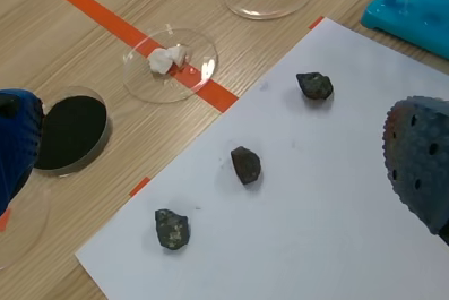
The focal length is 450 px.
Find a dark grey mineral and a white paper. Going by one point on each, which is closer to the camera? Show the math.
Dark grey mineral: pixel (316, 86), depth ≈ 34.2 cm
White paper: pixel (307, 271), depth ≈ 28.2 cm
Depths: 28.2 < 34.2
Closer to the camera: white paper
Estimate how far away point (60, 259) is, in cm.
33.0
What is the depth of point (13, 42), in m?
0.495
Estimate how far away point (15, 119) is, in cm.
10.3
